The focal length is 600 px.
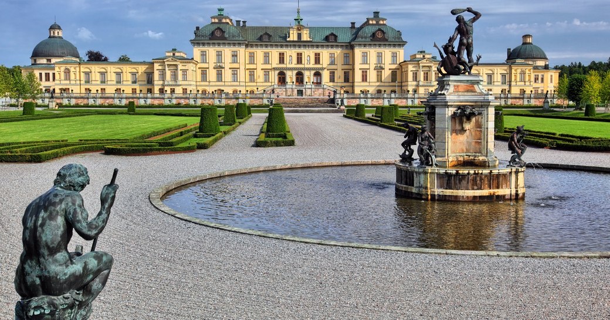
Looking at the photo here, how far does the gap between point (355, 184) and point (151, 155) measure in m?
8.86

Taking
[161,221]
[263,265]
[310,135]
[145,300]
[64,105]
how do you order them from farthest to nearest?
[64,105] → [310,135] → [161,221] → [263,265] → [145,300]

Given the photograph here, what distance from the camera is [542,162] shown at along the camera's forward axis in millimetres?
18984

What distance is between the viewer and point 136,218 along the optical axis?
10711 mm

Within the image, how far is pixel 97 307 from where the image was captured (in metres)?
6.20

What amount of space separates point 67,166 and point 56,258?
687 mm

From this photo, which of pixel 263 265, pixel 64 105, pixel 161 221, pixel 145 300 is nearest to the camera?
pixel 145 300

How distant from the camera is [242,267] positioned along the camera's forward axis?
7.59 m

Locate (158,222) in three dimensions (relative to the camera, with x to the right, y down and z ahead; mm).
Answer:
(-2559, 1083, 10375)

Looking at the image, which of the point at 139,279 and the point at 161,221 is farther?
the point at 161,221

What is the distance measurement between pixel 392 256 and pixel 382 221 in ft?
10.4

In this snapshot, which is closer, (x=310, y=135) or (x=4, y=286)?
(x=4, y=286)

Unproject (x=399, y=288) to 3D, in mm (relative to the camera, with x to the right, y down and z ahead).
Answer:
(1075, 1451, 6762)

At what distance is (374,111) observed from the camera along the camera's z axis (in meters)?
60.0

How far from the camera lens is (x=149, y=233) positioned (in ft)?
31.2

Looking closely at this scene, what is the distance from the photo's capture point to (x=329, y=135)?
30.4m

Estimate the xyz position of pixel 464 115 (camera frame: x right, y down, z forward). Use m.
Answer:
(3.67, -1.03, 13.73)

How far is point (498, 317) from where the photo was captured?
231 inches

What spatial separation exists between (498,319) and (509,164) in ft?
29.3

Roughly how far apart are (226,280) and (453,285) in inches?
104

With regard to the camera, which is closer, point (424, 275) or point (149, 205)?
point (424, 275)

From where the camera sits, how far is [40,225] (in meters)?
4.21

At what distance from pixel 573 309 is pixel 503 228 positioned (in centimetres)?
471
